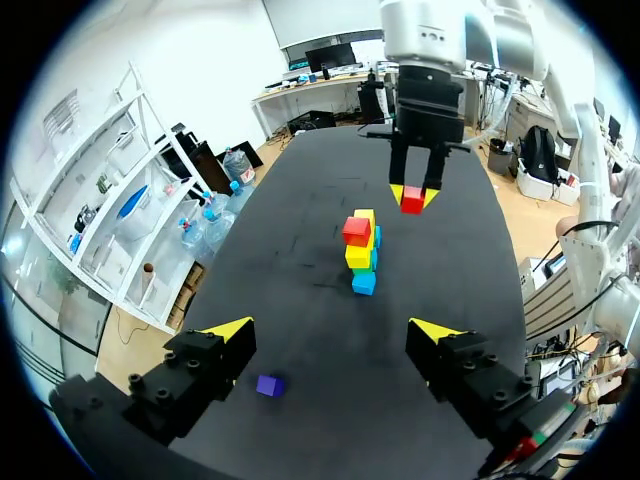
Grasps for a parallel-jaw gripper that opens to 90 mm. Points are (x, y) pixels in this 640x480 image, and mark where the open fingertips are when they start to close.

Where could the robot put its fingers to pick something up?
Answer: [[332, 246], [383, 246]]

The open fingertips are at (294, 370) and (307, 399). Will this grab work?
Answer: No

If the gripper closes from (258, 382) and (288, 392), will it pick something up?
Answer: Yes

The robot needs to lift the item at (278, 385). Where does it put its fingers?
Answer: [[267, 372], [281, 399]]

